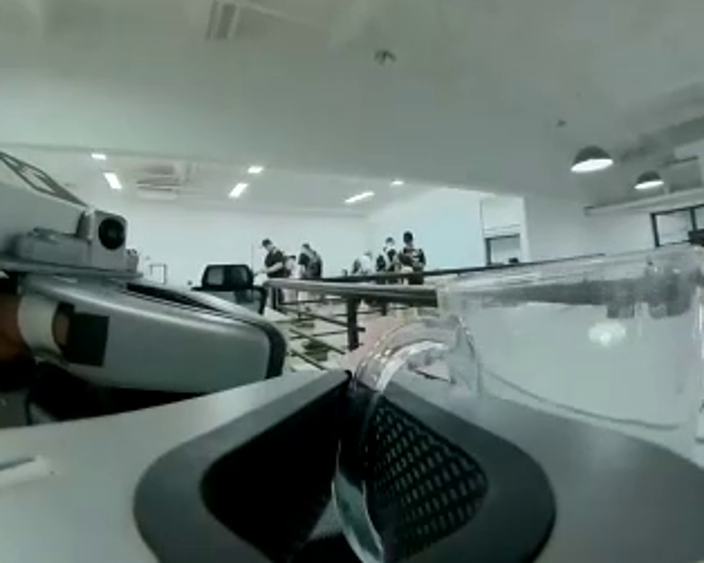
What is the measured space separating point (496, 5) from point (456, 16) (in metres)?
0.43

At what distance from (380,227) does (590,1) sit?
15.030 ft

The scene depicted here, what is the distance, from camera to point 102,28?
88.07 inches

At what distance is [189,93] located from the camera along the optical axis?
107.54 inches

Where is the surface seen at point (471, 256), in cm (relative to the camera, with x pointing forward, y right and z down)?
(581.5, 212.9, -39.6)

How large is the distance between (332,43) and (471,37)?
60.87 inches

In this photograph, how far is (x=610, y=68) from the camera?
124.33 inches

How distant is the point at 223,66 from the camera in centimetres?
279.0

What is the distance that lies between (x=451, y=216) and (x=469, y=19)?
11.490ft

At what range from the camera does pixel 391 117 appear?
3.64 meters

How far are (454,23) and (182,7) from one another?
107.25 inches

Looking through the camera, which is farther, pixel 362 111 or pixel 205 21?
pixel 362 111

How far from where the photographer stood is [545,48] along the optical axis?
2.98m

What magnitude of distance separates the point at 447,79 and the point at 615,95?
8.967ft

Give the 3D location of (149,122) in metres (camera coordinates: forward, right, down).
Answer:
(2.647, -1.919, -1.401)

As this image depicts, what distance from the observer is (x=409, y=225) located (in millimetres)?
5877

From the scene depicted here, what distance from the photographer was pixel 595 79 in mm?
3408

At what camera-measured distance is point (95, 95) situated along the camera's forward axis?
2.39 metres

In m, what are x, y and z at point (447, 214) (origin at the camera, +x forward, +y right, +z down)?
(5.782, 1.700, -1.164)

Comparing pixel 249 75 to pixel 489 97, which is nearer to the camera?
pixel 249 75

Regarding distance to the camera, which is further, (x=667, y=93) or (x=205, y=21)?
(x=667, y=93)
